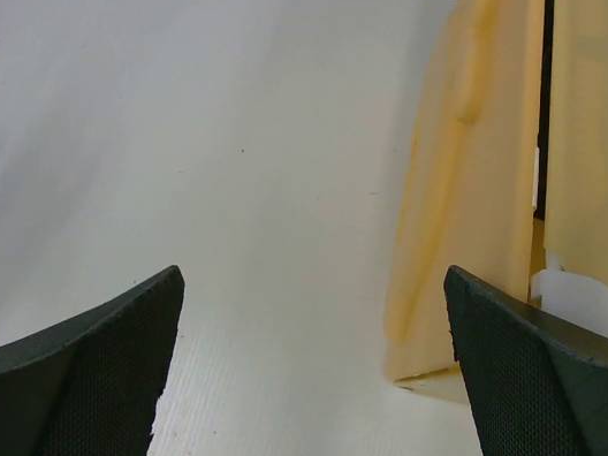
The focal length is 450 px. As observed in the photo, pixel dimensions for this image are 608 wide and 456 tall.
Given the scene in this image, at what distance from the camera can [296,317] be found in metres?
0.472

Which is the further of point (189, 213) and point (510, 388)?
point (189, 213)

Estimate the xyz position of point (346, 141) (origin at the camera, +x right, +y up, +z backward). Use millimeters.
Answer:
(51, 105, -540)

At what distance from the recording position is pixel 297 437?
0.433 m

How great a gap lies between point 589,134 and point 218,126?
1.585 ft

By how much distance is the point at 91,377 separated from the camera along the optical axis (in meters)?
0.090

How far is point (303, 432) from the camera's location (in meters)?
0.434

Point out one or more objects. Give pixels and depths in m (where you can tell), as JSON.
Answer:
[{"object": "white corner connector", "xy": [585, 306], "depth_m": 0.110}, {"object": "door", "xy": [463, 176]}]

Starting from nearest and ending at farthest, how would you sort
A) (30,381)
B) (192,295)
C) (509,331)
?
(30,381) → (509,331) → (192,295)

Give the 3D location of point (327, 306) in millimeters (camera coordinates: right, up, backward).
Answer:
(25, -82, -473)

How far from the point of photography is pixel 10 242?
0.525 metres

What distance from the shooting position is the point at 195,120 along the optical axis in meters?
0.565

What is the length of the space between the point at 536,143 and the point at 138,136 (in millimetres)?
518

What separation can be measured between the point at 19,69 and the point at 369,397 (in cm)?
62.1

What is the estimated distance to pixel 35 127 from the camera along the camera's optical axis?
57.9 cm

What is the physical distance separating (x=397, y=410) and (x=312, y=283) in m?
0.149

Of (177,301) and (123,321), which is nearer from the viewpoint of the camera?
(123,321)

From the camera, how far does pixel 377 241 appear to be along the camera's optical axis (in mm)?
494
